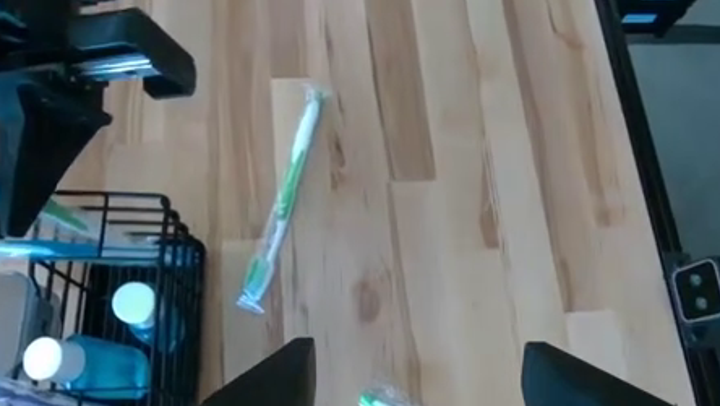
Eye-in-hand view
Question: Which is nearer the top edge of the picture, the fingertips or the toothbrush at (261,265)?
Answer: the toothbrush at (261,265)

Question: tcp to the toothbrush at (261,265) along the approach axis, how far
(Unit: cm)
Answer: 27.5 centimeters

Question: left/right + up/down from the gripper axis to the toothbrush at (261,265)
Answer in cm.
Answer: left by 9.3 centimeters / down by 6.7 centimeters

